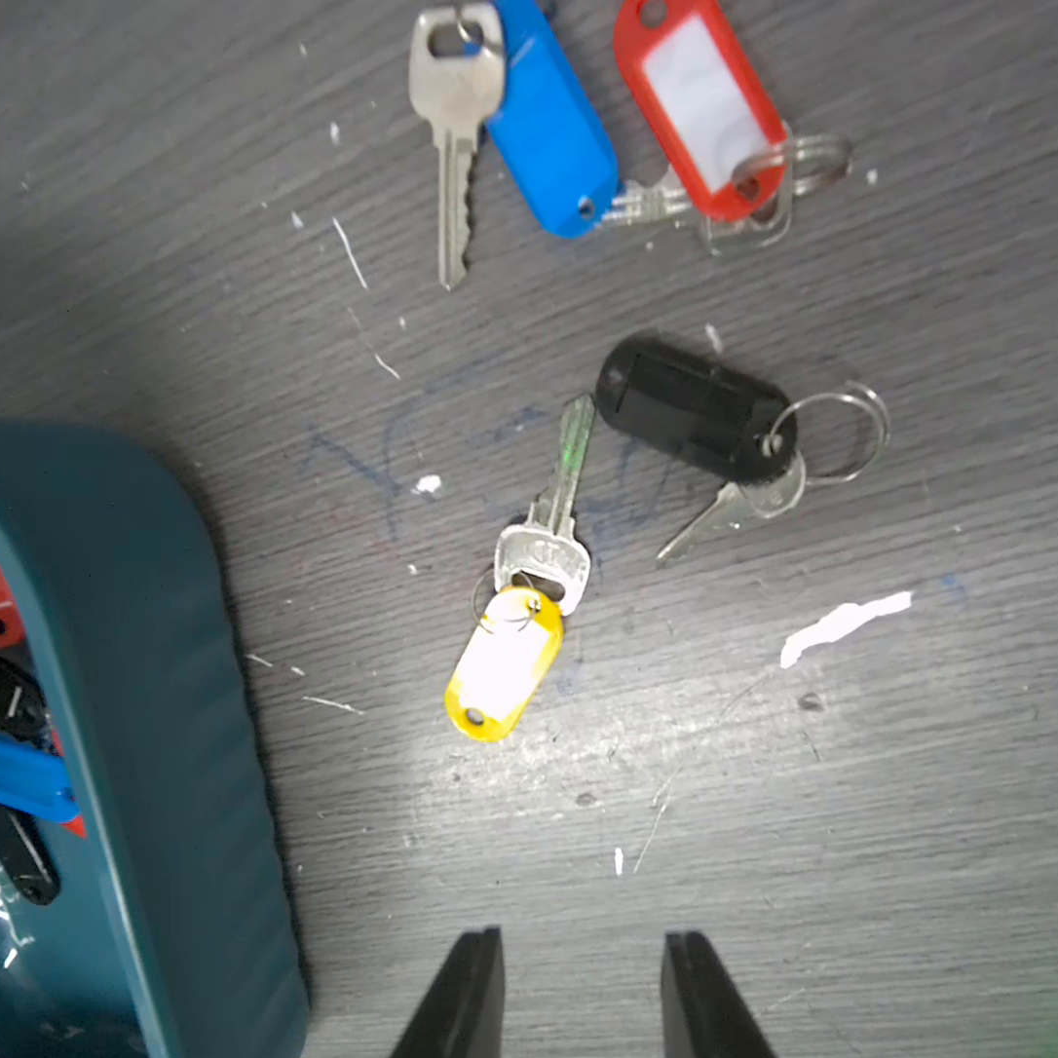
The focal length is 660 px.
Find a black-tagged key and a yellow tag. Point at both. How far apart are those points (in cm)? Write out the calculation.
Black-tagged key: pixel (702, 411), depth ≈ 15.1 cm
Yellow tag: pixel (514, 643), depth ≈ 17.8 cm
Gap across the image ≈ 7.0 cm
Depth gap = 17.8 - 15.1 = 2.7 cm
Distance = sqrt(gap across the image^2 + depth gap^2) = sqrt(7.0^2 + 2.7^2) = 7.5 cm
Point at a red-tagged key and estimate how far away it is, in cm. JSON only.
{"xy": [702, 99], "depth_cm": 13.6}
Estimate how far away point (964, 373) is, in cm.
14.2
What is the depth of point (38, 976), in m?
0.253
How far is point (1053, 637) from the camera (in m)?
0.152
